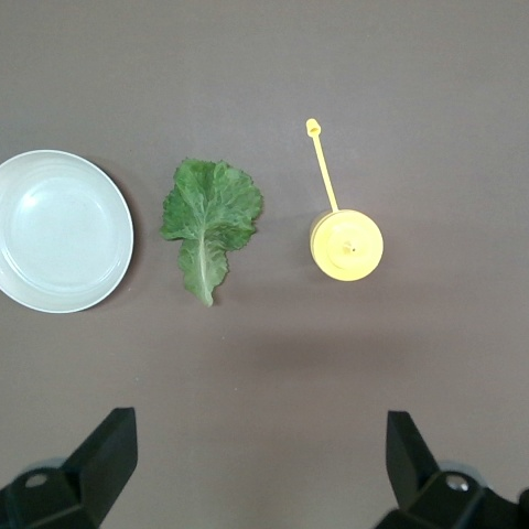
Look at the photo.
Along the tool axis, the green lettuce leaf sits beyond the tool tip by 365 millimeters.
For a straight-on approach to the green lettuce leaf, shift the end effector 81 millimeters to the left and 97 millimeters up.
